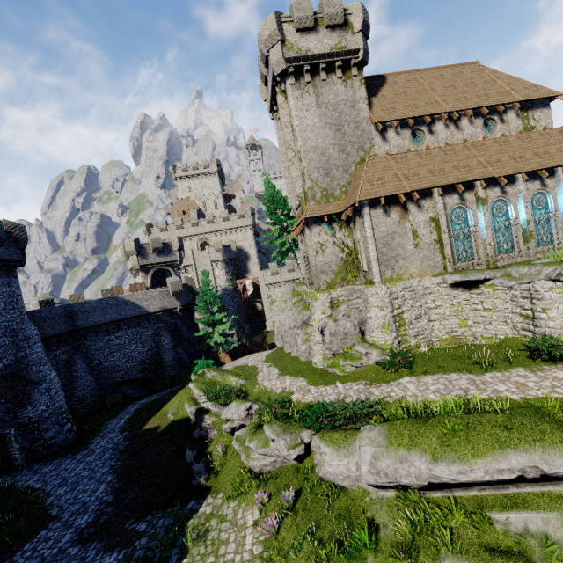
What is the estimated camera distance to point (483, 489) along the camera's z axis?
329 inches

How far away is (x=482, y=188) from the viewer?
1847 centimetres

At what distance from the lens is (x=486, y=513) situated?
7816 millimetres

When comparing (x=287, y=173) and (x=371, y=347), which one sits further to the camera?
(x=287, y=173)

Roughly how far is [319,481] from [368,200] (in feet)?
51.3

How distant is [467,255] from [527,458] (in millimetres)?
14777

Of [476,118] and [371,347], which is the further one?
[476,118]

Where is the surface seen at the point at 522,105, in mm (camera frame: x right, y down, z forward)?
(19084, -13990, 22328)

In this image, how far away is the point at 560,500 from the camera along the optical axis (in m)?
7.25

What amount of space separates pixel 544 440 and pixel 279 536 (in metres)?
8.94

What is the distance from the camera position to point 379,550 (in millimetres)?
8500

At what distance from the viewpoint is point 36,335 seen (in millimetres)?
21984

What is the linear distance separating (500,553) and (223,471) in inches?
452

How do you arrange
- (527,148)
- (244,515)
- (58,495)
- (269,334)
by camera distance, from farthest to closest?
(269,334) > (527,148) > (58,495) > (244,515)

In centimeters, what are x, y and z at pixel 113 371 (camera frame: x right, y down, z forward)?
(-1771, 953, 2975)

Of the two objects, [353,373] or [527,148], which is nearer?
[353,373]

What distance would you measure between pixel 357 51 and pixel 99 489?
32.4 metres

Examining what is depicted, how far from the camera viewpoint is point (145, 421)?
73.9 feet

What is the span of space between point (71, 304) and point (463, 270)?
111ft

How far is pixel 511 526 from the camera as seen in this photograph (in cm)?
739

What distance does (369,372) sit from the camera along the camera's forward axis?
53.4ft

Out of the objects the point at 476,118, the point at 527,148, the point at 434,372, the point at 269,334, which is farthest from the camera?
the point at 269,334

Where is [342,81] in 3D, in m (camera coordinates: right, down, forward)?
(4.58, -14.99, 21.08)
